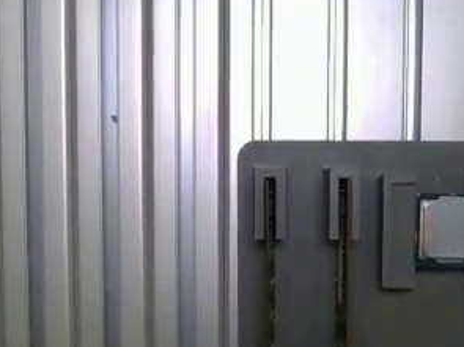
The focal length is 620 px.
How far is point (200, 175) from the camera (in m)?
0.33
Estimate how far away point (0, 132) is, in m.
0.32
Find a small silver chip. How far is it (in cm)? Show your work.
Position in the image: (452, 219)
Edges: (451, 195), (451, 266)
Size in the image = 266 − 195 = 71 px
Physical size ≈ 3.5 cm
Depth = focal length × physical size ÷ size in the image = 620 × 3.5 ÷ 71 = 30.6 cm
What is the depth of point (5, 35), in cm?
31.9
